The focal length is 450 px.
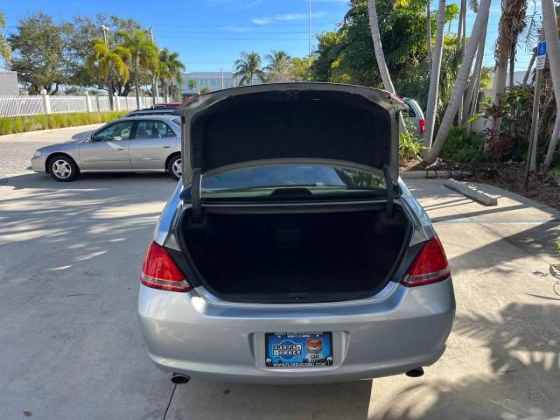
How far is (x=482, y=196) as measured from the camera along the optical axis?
25.7ft

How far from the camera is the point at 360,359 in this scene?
7.40 ft

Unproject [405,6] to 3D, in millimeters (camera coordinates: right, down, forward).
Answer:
(5365, -8735, 19438)

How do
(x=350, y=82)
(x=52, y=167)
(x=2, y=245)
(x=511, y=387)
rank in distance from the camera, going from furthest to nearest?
(x=350, y=82) → (x=52, y=167) → (x=2, y=245) → (x=511, y=387)

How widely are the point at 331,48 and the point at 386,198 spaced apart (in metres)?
28.0

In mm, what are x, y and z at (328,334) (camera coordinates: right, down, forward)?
(239, 620, 2252)

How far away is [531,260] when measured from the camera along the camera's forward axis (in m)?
4.96

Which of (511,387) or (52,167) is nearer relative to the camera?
(511,387)

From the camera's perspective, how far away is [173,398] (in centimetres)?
277

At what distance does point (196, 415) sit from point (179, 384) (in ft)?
1.06

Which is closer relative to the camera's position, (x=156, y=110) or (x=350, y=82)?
(x=156, y=110)

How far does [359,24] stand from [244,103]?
20.0 meters

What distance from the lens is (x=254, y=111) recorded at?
307 cm

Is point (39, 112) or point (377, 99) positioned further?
point (39, 112)

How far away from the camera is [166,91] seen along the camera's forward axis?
67.9m

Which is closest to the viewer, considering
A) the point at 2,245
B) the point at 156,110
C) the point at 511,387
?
the point at 511,387

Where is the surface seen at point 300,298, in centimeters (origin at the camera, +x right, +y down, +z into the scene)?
(10, 46, 235)

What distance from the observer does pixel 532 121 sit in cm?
853

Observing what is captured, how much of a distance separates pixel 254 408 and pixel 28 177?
1035 cm

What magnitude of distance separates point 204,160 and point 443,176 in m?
8.44

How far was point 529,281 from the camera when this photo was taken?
4395mm

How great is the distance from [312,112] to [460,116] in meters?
12.0

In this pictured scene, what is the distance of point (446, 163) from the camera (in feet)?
36.8
